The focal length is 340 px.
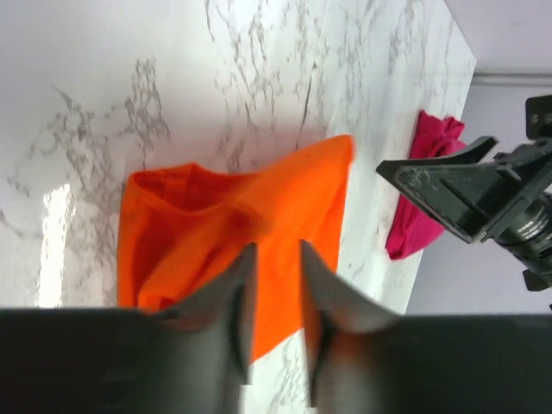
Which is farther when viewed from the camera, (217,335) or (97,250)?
(97,250)

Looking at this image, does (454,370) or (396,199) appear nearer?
(454,370)

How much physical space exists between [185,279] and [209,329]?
15.7 centimetres

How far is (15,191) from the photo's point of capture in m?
0.163

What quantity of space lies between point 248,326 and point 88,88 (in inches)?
5.83

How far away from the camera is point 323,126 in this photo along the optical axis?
339mm

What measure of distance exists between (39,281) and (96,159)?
7.3cm

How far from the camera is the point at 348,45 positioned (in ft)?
1.096

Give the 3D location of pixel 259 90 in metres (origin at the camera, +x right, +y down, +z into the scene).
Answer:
(-0.017, -0.092, 0.262)

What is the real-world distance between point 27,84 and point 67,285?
0.356 ft

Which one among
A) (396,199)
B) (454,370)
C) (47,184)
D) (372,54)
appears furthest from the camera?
(396,199)

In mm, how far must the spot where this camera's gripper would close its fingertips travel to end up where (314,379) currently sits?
61

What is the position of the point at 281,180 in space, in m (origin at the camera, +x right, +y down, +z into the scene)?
(0.000, -0.021, 0.256)

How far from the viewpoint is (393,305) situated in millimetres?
680

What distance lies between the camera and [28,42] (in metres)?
0.152

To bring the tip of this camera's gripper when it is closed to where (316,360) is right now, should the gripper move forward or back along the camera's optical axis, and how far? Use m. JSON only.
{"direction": "back", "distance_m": 0.059}

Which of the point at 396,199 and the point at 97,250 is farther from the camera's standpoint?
the point at 396,199

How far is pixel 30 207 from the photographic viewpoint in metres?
0.169

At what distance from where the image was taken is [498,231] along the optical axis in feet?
0.884

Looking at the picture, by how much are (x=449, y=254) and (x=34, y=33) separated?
808mm

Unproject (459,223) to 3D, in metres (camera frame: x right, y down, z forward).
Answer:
(0.146, 0.013, 0.275)

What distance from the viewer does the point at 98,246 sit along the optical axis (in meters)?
0.200

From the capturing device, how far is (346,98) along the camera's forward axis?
0.355 metres

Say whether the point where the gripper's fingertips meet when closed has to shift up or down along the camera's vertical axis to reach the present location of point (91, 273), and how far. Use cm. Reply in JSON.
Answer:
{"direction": "down", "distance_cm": 2.1}

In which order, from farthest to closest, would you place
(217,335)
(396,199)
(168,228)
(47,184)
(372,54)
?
(396,199), (372,54), (168,228), (47,184), (217,335)

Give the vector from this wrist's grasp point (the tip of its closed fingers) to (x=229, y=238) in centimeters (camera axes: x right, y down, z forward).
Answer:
(-3.2, 0.1, 7.7)

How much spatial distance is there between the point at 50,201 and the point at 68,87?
0.059 m
